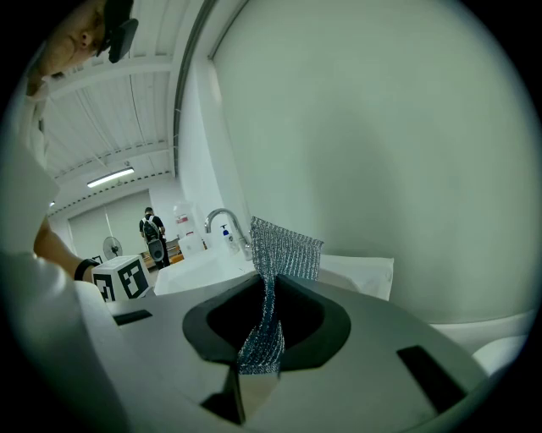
[INFO] distance from camera to the surface at x=335, y=133: 325 millimetres.
[INFO] closest to lens, the surface at x=181, y=117 or the surface at x=348, y=247: The surface at x=348, y=247.
[INFO] the surface at x=341, y=162 or the surface at x=240, y=121 farther away: The surface at x=240, y=121.
